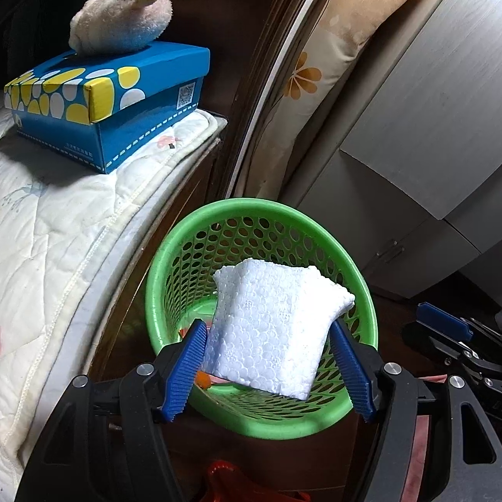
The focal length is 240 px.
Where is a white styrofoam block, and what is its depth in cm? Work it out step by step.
Location: (275, 314)
Endpoints: (215, 311), (326, 337)
Size in the image = sqrt((326 - 215)**2 + (337 - 311)**2) = 114 px
Physical size ~ 5.6 cm
Distance from the camera = focal length * physical size / size in the image = 240 * 5.6 / 114 = 11.8 cm
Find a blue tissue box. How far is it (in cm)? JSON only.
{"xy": [93, 110], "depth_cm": 10.1}
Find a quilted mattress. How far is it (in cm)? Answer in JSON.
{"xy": [71, 211], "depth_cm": 13.4}
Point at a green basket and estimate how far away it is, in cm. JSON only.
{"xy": [226, 232], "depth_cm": 30.1}
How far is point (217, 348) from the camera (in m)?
0.10
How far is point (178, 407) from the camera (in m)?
0.07
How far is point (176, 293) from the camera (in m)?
0.30
